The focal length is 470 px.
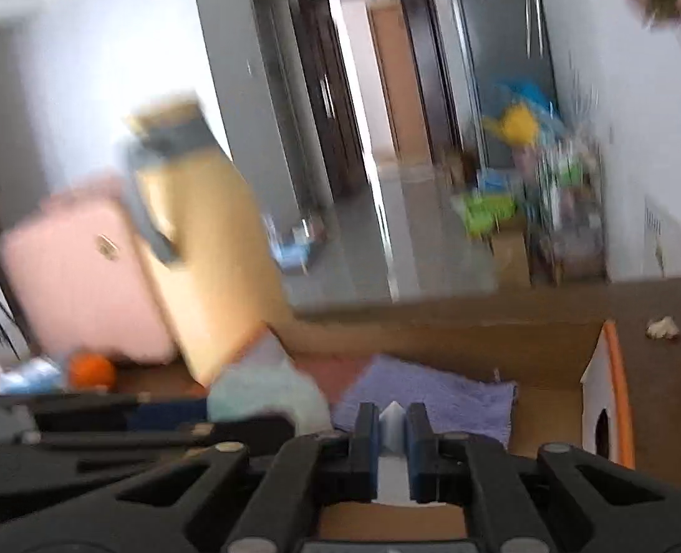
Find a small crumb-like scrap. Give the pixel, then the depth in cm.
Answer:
(663, 328), 38.9 cm

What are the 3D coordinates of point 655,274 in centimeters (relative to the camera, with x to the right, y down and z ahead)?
(94.2, -2.0, 117.1)

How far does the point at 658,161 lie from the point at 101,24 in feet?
10.870

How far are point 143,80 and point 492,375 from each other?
3050mm

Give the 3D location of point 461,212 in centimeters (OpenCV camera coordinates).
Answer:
(73.4, -39.3, 275.7)

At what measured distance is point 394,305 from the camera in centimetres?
58.6

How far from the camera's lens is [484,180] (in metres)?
2.824

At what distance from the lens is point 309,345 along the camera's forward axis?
0.459 metres

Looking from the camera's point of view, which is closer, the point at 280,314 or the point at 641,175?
the point at 280,314

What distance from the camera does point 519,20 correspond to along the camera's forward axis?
239.2cm

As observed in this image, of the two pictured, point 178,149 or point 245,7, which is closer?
point 178,149

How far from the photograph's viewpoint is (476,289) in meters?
2.248

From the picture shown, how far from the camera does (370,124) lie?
4879 millimetres

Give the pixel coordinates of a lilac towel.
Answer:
[433, 394]

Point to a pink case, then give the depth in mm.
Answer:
(78, 272), 549 mm

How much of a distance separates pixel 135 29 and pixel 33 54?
3.808 ft

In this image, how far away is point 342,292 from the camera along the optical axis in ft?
8.618

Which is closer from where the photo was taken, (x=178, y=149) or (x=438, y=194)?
(x=178, y=149)

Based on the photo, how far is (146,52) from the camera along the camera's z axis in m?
2.588

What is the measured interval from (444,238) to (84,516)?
2.995 m
